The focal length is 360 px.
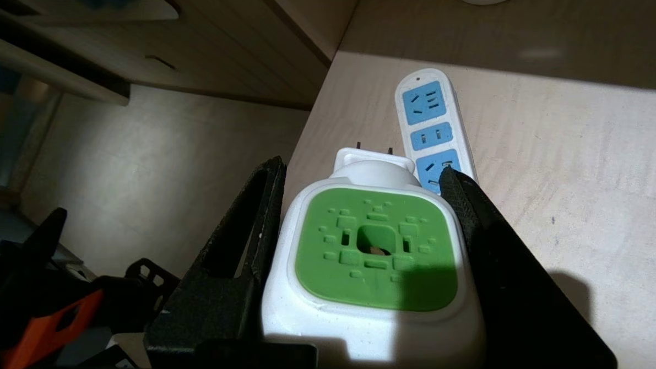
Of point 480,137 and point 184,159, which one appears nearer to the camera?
point 480,137

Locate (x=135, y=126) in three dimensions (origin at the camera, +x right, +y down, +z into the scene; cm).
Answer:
(-111.1, -33.6, 205.1)

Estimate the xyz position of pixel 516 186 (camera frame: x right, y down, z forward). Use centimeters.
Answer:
(15.5, 0.2, 28.5)

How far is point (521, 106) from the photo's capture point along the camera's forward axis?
301 millimetres

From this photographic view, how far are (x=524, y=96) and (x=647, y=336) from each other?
0.195 meters

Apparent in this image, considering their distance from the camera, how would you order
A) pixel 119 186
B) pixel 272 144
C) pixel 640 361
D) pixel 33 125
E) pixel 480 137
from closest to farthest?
pixel 640 361 → pixel 480 137 → pixel 272 144 → pixel 119 186 → pixel 33 125

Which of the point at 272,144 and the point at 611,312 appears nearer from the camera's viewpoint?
the point at 611,312

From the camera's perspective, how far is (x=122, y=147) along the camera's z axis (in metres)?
2.075

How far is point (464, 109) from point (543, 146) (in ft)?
0.245

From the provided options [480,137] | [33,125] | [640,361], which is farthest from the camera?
[33,125]

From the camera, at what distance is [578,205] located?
0.261 metres

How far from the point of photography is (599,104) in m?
0.272

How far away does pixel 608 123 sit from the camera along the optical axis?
0.265 meters

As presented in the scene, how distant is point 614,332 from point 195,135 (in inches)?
68.95

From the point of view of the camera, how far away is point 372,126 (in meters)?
0.370

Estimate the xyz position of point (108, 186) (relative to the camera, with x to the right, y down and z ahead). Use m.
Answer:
(-1.272, 0.015, 2.054)

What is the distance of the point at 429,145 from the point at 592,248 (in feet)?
0.477

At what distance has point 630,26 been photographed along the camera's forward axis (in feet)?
0.904

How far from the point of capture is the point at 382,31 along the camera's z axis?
397mm

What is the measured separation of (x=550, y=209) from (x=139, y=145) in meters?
2.118

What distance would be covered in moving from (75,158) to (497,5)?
9.031 ft

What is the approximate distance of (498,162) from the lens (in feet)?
0.977

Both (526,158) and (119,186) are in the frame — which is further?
(119,186)
